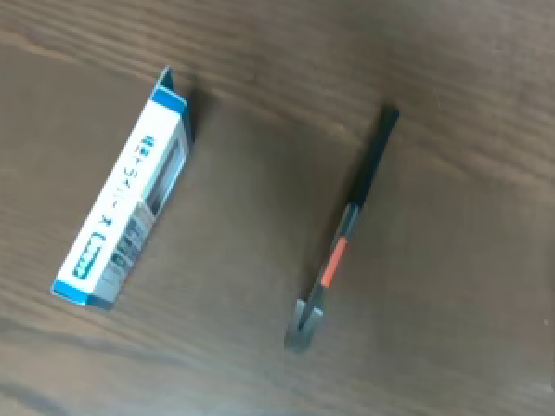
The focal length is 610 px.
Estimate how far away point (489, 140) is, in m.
0.429
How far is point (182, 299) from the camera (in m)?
0.411
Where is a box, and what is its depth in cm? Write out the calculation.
Pixel: (140, 182)
Edges: (77, 304), (183, 99)
Size in pixels = √((183 − 77)² + (304 − 99)²) = 231 px
Real size ≈ 13.3 cm
Distance = focal length × real size ÷ size in pixels = 610 × 13.3 ÷ 231 = 35.1 cm
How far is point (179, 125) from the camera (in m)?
0.361
